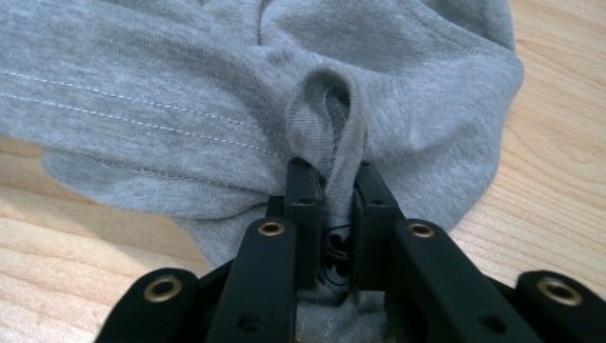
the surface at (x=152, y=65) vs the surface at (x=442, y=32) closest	the surface at (x=152, y=65)
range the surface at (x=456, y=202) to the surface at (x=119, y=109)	119 mm
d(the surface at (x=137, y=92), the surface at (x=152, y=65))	14 mm
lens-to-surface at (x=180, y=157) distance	102 mm
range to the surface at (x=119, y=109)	103 mm
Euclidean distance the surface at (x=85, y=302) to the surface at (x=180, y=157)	60 mm
